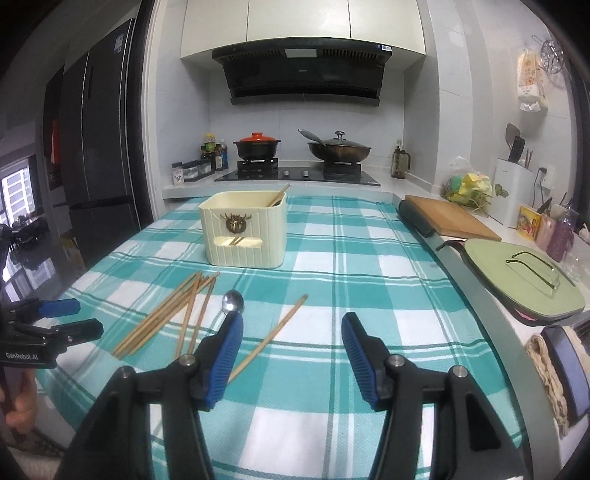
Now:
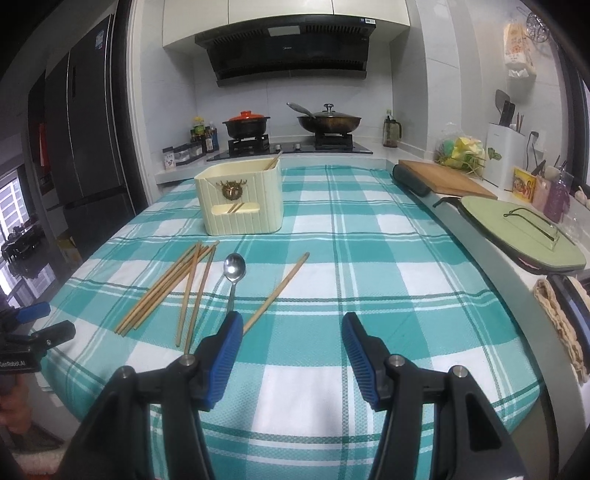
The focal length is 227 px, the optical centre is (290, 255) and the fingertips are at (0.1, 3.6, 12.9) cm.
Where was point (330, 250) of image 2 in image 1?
[329, 293]
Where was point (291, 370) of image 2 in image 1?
[280, 413]
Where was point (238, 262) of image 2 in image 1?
[236, 300]
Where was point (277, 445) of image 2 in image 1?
out of view
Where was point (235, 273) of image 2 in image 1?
[233, 310]
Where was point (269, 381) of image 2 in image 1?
[258, 421]
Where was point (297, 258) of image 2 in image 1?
[295, 299]
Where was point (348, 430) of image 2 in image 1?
[328, 473]
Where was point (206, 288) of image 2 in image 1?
[203, 322]
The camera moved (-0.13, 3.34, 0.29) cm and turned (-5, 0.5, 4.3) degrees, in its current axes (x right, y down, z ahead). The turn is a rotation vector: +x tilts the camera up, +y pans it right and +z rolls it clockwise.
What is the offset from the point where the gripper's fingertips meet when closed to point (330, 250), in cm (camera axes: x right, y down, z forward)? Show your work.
Match in image 1: (329, 293)
Lens distortion: small
With the camera's turn undone = (329, 293) rotated by (5, -0.5, -4.3) degrees = (329, 270)
Parallax in y = 270 − 250 = 20 px
Pixels from centre = 270 − 255 = 15 px
Depth = (focal length × move down − pixels from centre × move ahead) / parallax = (227 × 3.34 − 15 × 0.29) / 20 = (758.18 − 4.35) / 20 = 753.83 / 20 = 37.7 cm
Right of the camera = (x − centre x) × depth / focal length = (330 − 290) × 37.7 / 227 = 6.6 cm
Down from the camera = (y − centre y) × depth / focal length = (250 − 255) × 37.7 / 227 = -0.8 cm
From the fingertips = (right, down, depth) − fingertips = (6.6, -0.8, 37.7) − (0.1, 3.6, 12.9) = (6.5, -4.4, 24.8) cm
Would the fingertips close on that exact spot? no
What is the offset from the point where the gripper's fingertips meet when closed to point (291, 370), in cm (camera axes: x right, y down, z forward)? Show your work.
Match in image 1: (280, 413)
Lens distortion: too large to triangulate
Depth ≈ 20.3 cm
Right of the camera ≈ 0.0 cm
Down from the camera ≈ 11.3 cm
From the fingertips = (right, down, depth) − fingertips = (0.0, 11.3, 20.3) − (0.1, 3.6, 12.9) = (-0.1, 7.7, 7.4) cm
Would the fingertips close on that exact spot? no
